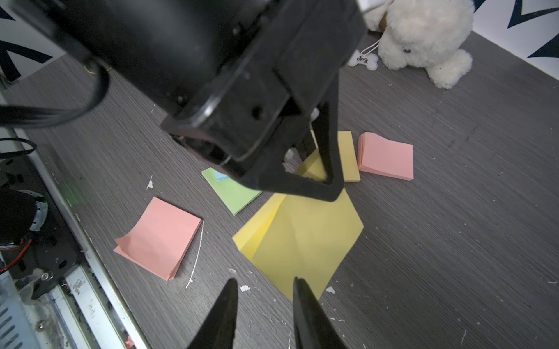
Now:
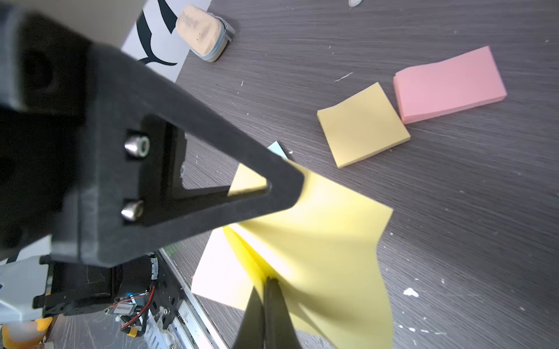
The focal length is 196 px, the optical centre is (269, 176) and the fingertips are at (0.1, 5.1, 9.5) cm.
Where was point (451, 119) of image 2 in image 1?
[383, 180]
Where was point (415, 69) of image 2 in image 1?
[376, 136]
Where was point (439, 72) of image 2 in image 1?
[387, 146]
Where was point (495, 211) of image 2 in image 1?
[389, 245]
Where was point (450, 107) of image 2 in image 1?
[386, 172]
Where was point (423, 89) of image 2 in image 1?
[377, 152]
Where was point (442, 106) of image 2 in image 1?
[382, 169]
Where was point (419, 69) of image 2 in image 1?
[378, 138]
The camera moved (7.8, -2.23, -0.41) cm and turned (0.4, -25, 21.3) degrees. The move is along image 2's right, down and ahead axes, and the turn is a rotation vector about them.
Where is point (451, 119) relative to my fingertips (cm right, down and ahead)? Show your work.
In image 1: (383, 180)
Lens distortion: small
With the camera's turn undone = (383, 180) rotated by (-0.4, 25, -21.3) degrees = (537, 100)
Shift in x = 537 − 451 = 86 px
Pixels from centre = 537 − 269 = 268 px
Depth = (focal length × move right − pixels from centre × move ahead) ÷ shift = (196 × 7.8 − 268 × (-0.41)) ÷ 86 = (1528.8 − (-109.88)) ÷ 86 = 1638.68 ÷ 86 = 19.1 cm
Right of the camera ≈ 17.8 cm
Down from the camera ≈ -5.1 cm
From the fingertips = (right, down, depth) − fingertips = (17.8, -5.1, 19.1) − (0.1, 5.1, 9.5) = (17.7, -10.2, 9.6) cm
Between the fingers? no
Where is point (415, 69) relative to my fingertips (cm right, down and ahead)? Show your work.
In image 1: (376, 136)
Lens distortion: small
With the camera's turn undone = (376, 136) rotated by (-0.4, 25, -21.3) degrees = (493, 48)
Shift in x = 493 − 415 = 78 px
Pixels from centre = 493 − 269 = 224 px
Depth = (focal length × move right − pixels from centre × move ahead) ÷ shift = (196 × 7.8 − 224 × (-0.41)) ÷ 78 = (1528.8 − (-91.84)) ÷ 78 = 1620.64 ÷ 78 = 20.8 cm
Right of the camera ≈ 15.6 cm
Down from the camera ≈ -10.6 cm
From the fingertips = (right, down, depth) − fingertips = (15.6, -10.6, 20.8) − (0.1, 5.1, 9.5) = (15.5, -15.7, 11.3) cm
Between the fingers? no
